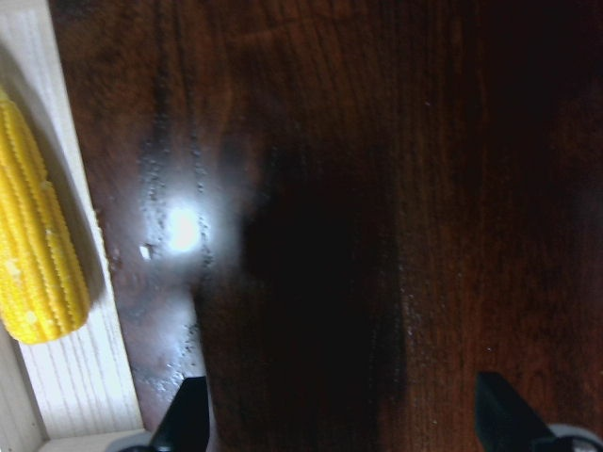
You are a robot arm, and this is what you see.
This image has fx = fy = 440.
Query: Estimate depth: the small bright yellow corn cob at (42,253). Measure in cm.
Result: The camera is 26.4 cm from the small bright yellow corn cob at (42,253).
Query: Which is further off, pixel (9,317) or the glossy dark reddish-brown wooden box at (376,189)?
Result: Pixel (9,317) lies farther out.
Query: Between pixel (558,283) and pixel (141,31), which is nearer the lens?
Result: Closer: pixel (141,31)
Query: What's the camera's distance to pixel (289,42)? Measure in cm.
Result: I'd estimate 19.9 cm.
